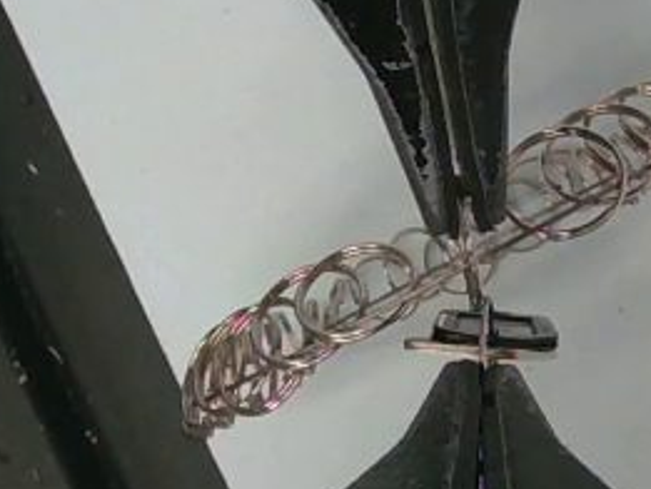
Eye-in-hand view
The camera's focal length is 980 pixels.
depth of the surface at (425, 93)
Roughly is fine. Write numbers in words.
Fourteen centimetres.
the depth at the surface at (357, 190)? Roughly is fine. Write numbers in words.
Thirty-one centimetres.
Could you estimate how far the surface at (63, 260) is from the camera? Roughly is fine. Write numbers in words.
Thirty-two centimetres.
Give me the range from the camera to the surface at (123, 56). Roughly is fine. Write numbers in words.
Thirty-two centimetres.
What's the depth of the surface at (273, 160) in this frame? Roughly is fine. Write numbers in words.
Thirty-one centimetres.
